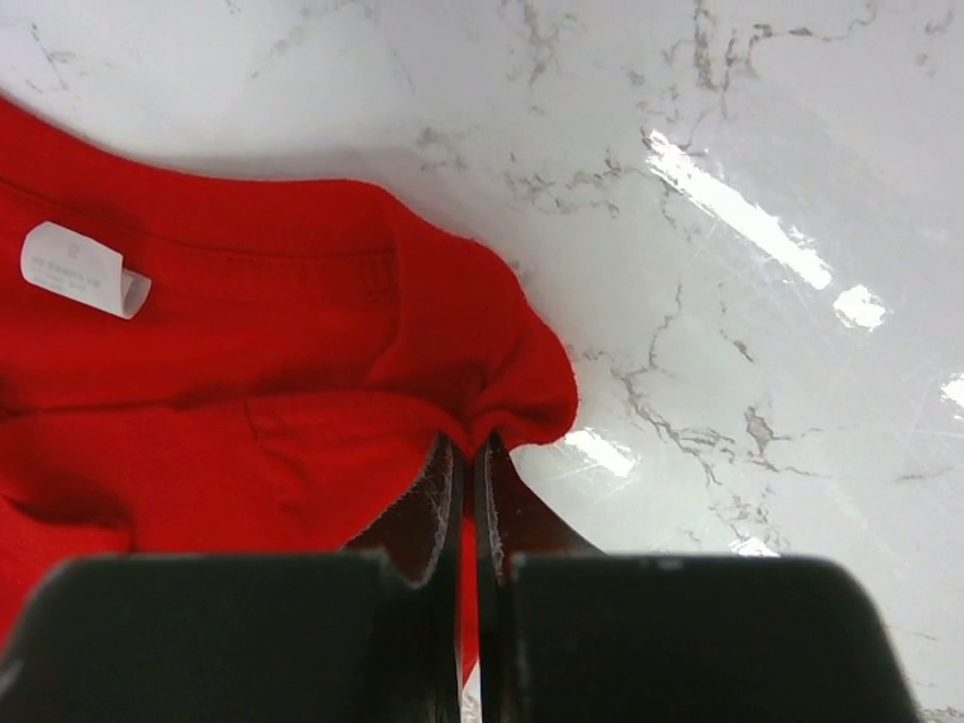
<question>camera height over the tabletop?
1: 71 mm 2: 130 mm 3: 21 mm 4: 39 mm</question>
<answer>2</answer>
